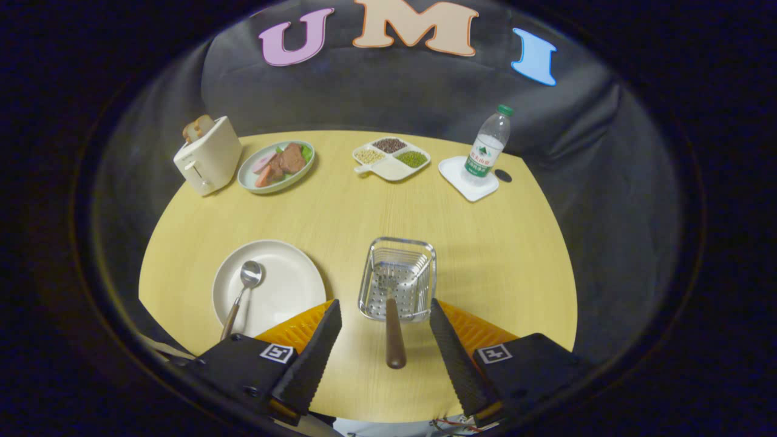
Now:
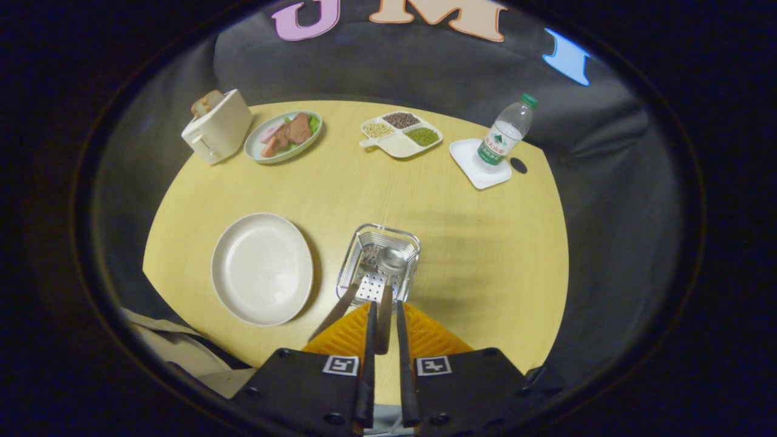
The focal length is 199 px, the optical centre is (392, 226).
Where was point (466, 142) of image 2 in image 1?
[453, 160]
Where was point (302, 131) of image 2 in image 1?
[296, 160]
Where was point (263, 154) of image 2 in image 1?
[258, 184]
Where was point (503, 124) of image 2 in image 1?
[485, 137]
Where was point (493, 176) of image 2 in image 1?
[482, 188]
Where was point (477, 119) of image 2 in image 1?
[459, 138]
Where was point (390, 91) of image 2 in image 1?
[374, 119]
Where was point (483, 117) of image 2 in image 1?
[464, 135]
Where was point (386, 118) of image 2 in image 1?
[375, 144]
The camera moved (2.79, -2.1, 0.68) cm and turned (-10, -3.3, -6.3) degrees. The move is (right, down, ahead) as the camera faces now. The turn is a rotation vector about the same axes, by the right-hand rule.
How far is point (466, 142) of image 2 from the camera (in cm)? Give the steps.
In image 1: (453, 160)
Lens distortion: too large to triangulate
Estimated depth ≈ 41.4 cm
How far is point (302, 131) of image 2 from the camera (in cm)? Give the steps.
In image 1: (296, 160)
Lens distortion: too large to triangulate
Estimated depth ≈ 38.8 cm
